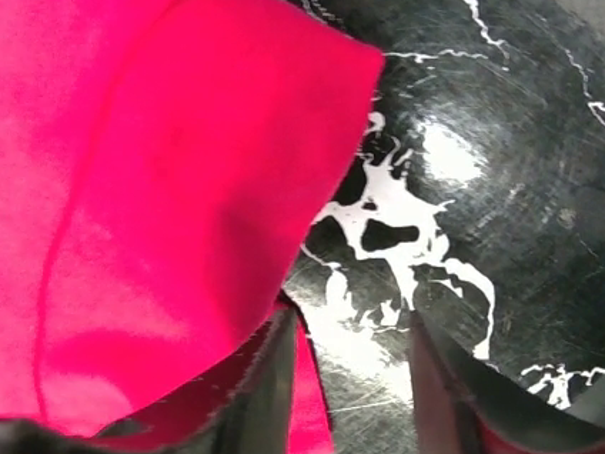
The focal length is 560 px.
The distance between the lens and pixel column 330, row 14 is 15.0 centimetres.
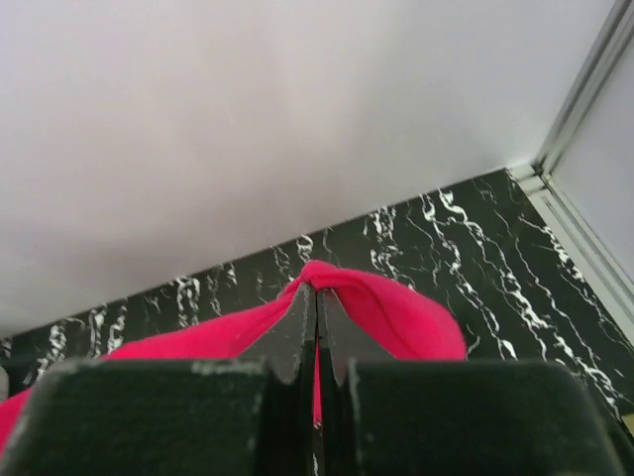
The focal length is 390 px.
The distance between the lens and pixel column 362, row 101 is 45.7 centimetres.
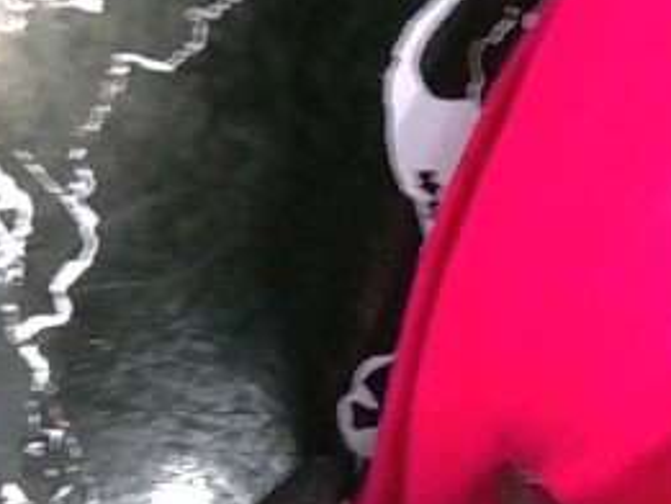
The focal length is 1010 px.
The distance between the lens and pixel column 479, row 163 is 12.3 centimetres.
